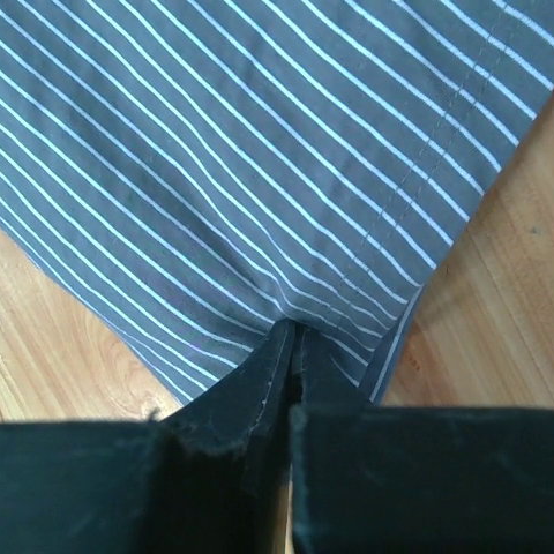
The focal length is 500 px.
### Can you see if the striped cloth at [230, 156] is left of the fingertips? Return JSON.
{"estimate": true}

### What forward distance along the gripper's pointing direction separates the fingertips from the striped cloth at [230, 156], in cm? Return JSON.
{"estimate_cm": 2.9}

